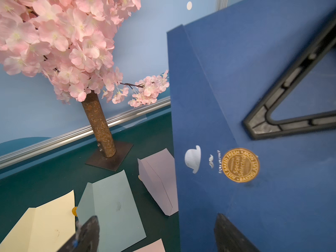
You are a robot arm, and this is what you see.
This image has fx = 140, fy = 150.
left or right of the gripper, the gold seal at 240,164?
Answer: right
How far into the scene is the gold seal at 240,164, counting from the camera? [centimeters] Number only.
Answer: 9.6
